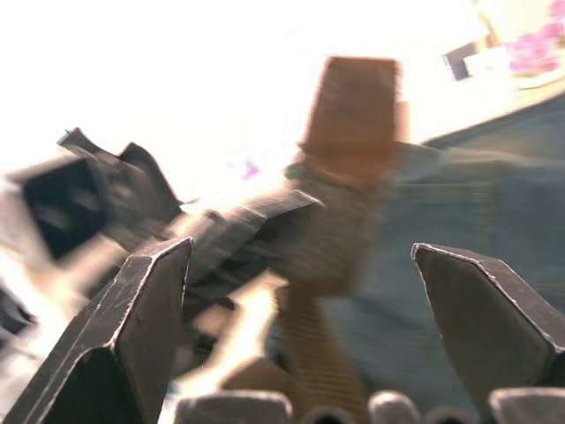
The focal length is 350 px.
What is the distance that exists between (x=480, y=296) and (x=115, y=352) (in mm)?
74

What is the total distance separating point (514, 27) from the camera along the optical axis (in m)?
0.393

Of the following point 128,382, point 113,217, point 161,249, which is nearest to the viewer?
point 128,382

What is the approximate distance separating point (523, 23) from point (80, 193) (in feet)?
1.579

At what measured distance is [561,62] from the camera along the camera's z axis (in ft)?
1.292

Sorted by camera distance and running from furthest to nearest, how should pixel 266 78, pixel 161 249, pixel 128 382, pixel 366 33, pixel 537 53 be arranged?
1. pixel 266 78
2. pixel 366 33
3. pixel 537 53
4. pixel 161 249
5. pixel 128 382

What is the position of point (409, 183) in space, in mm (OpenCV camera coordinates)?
(117, -26, 317)

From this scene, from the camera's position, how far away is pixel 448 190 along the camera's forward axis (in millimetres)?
285

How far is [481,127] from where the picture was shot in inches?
15.61

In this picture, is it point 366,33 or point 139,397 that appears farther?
point 366,33

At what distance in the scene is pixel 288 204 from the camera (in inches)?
5.38

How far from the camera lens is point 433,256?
0.098 metres

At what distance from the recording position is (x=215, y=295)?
136 millimetres

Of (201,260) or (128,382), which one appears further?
(201,260)

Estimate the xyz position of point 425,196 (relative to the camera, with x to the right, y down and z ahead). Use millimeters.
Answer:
(125, -13, 298)

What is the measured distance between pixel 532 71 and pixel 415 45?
0.400m

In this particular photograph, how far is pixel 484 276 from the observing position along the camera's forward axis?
0.245 feet

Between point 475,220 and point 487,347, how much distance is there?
211mm

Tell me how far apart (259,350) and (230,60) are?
918 mm

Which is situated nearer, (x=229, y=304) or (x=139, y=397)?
(x=139, y=397)

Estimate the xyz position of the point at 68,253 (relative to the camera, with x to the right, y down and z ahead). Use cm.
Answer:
(-8.5, 1.7, 13.6)

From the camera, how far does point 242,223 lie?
128 millimetres

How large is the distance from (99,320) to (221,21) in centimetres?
105.1
